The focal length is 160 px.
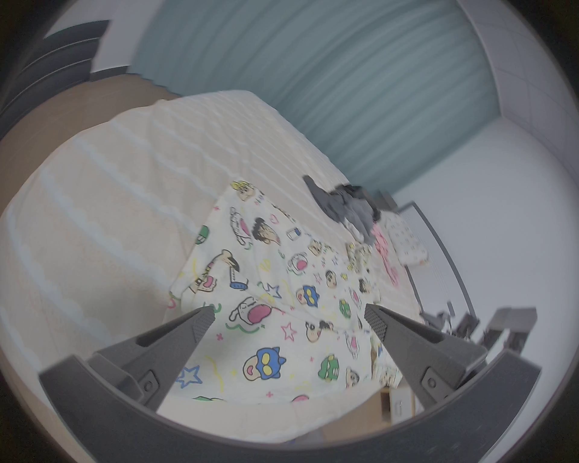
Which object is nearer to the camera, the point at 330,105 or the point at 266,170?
the point at 266,170

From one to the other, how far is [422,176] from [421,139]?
1.740 ft

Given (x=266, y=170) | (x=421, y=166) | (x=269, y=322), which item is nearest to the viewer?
(x=269, y=322)

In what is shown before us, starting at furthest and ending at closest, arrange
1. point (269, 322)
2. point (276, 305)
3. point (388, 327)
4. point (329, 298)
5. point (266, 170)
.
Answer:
point (266, 170) > point (329, 298) > point (276, 305) > point (269, 322) > point (388, 327)

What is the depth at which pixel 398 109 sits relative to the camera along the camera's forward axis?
1036mm

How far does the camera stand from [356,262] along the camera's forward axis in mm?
477

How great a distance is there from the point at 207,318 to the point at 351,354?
281mm

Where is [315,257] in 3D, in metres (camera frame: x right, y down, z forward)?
(0.060, 0.058, 0.338)

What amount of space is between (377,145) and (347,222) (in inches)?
52.83

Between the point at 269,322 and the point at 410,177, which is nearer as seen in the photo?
the point at 269,322

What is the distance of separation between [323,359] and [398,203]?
2142 millimetres

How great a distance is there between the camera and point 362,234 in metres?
0.585

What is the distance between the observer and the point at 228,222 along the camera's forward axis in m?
0.221

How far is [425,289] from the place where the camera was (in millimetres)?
1092

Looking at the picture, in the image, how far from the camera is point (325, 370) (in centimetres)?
18.3

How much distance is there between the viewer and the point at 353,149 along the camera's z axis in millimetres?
1413

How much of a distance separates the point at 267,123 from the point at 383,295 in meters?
0.903

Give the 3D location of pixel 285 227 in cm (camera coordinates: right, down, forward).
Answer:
(-0.6, -0.7, 31.8)

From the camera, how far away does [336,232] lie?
19.99 inches

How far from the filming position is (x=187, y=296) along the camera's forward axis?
13.3cm

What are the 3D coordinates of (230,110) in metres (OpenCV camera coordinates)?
(-0.213, -0.446, 0.467)

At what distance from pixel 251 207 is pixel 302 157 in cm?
53.2

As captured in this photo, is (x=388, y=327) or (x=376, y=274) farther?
(x=376, y=274)
